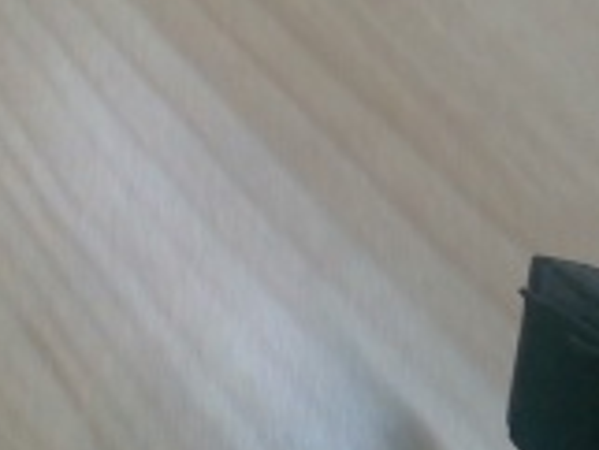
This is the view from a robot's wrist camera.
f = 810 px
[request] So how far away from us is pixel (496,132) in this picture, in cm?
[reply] 15.8 centimetres
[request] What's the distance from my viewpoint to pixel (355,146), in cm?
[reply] 15.3 centimetres
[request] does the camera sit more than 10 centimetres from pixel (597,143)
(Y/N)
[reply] Y
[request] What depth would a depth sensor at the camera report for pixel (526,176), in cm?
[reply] 15.4 centimetres
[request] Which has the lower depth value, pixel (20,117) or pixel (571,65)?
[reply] pixel (20,117)
